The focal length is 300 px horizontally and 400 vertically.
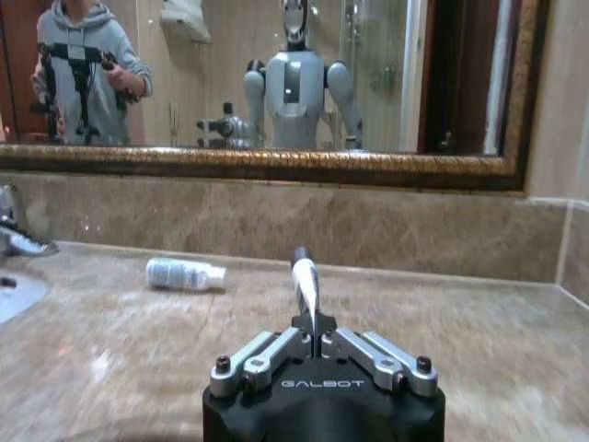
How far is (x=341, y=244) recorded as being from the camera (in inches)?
24.21

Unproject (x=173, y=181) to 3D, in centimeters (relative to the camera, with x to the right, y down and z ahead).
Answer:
(-27.1, -7.5, 65.5)

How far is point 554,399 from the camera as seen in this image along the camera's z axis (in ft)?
1.043

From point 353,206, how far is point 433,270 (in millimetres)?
183

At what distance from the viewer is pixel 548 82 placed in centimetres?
52.6

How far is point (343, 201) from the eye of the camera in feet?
1.975

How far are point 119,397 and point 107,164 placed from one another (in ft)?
1.617

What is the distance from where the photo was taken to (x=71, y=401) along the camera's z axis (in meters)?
0.303

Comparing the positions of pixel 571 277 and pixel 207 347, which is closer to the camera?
pixel 207 347

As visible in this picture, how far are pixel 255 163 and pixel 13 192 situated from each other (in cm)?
59.1

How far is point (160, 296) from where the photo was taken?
1.622 ft

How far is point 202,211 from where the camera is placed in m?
0.654

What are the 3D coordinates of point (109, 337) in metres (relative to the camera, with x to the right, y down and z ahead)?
(-0.249, 0.110, 0.395)

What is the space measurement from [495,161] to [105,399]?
0.640 meters

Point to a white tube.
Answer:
(305, 281)

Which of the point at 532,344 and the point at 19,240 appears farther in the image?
the point at 19,240

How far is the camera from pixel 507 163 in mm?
535

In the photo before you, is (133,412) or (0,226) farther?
(0,226)
